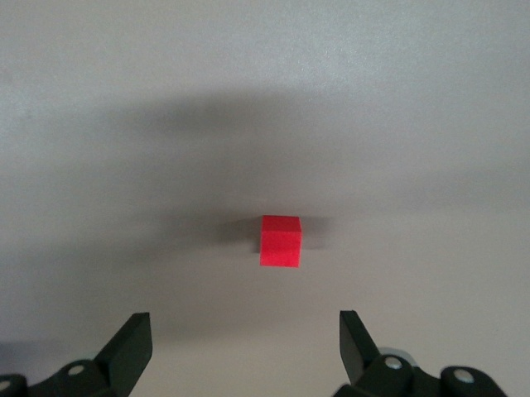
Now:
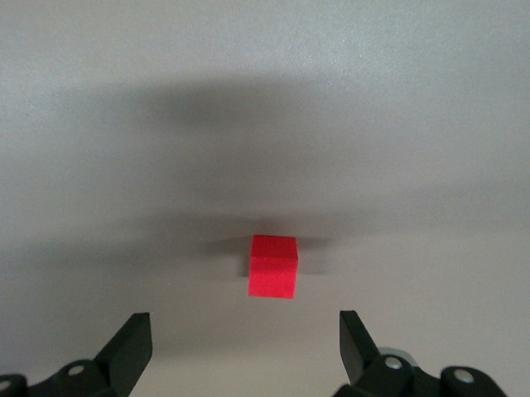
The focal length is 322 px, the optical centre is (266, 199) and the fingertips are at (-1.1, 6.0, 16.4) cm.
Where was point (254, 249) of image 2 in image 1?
[263, 226]
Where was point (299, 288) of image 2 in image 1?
[303, 260]
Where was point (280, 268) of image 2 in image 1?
[286, 241]
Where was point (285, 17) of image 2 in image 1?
[286, 32]
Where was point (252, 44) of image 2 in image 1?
[258, 54]
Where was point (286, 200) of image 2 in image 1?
[290, 188]
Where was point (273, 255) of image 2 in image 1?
[280, 230]
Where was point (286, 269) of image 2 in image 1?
[291, 241]
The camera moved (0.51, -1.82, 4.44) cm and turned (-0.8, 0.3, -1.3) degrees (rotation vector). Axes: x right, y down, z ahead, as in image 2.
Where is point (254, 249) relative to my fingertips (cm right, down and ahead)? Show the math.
In image 1: (263, 226)
Lens distortion: small
Without the rotation = (263, 226) rotated by (0.8, -0.3, 1.3) degrees = (261, 221)
Shift in y = 221 − 249 = -28 px
Pixels from centre = 221 − 199 = 22 px
Depth = (focal length × move down − pixels from centre × move ahead) / shift = (322 × (-1.82) − 22 × 4.44) / (-28) = (-586.04 − 97.68) / (-28) = -683.72 / (-28) = 24.4 cm
Right of the camera = (x − centre x) × depth / focal length = (254 − 266) × 24.4 / 322 = -0.9 cm
Down from the camera = (y − centre y) × depth / focal length = (249 − 199) × 24.4 / 322 = 3.8 cm
Offset = (right, down, depth) − fingertips = (-0.9, 3.8, 24.4) − (-1.1, 6.0, 16.4) = (0.2, -2.2, 8.0) cm
If I closed now, would that point be between the fingertips? no
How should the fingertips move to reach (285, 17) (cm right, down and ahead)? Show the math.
In image 1: (286, 32)
Lens distortion: small, but the parallax is too slight for a reliable depth
Estimated depth ≈ 20.7 cm
Right of the camera ≈ 1.2 cm
Down from the camera ≈ -11.9 cm
Offset = (right, down, depth) − fingertips = (1.2, -11.9, 20.7) − (-1.1, 6.0, 16.4) = (2.3, -17.9, 4.3) cm
If I closed now, would that point be between the fingertips? no
